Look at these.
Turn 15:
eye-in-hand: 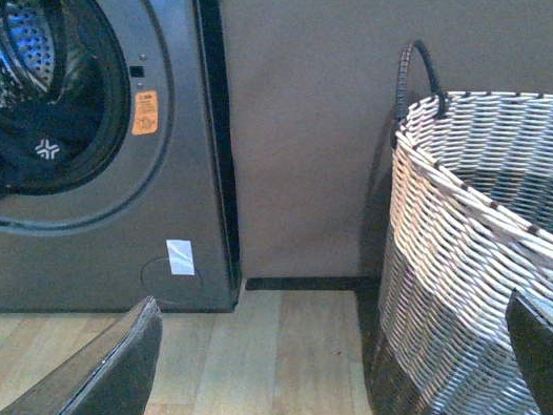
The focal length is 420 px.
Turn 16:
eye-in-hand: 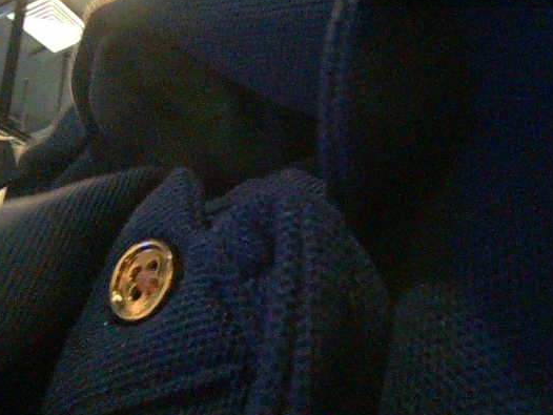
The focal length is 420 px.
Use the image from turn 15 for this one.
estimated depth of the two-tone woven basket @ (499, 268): 33.8 cm
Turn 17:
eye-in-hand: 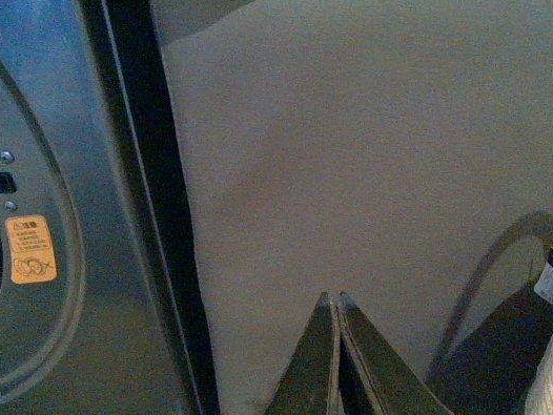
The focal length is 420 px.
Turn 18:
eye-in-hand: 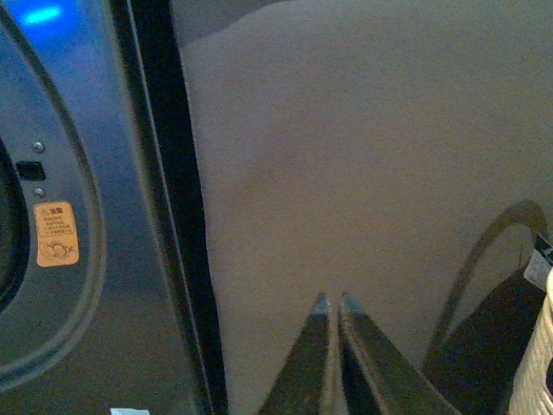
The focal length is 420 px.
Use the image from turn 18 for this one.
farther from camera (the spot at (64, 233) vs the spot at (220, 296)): The spot at (220, 296)
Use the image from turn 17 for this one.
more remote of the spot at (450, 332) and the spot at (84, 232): The spot at (450, 332)
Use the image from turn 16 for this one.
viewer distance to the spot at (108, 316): 6.6 cm
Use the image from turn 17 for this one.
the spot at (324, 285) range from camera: 33.2 cm
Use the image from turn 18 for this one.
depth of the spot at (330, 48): 26.7 cm
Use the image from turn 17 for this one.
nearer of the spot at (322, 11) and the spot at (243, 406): The spot at (322, 11)
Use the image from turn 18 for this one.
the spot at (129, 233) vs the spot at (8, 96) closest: The spot at (8, 96)
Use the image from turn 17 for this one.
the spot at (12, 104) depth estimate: 25.0 cm
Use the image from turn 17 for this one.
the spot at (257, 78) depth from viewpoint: 25.6 cm
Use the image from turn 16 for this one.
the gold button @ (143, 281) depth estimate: 6.6 cm
